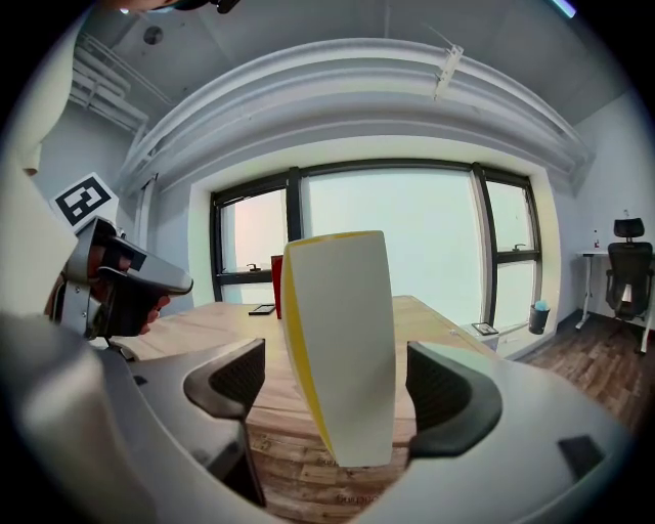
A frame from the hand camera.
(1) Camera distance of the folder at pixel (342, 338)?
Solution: 8.6 centimetres
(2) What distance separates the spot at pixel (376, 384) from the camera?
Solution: 8.4 centimetres
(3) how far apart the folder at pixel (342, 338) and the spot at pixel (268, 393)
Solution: 27.2 centimetres
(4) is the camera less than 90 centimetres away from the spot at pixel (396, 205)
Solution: no
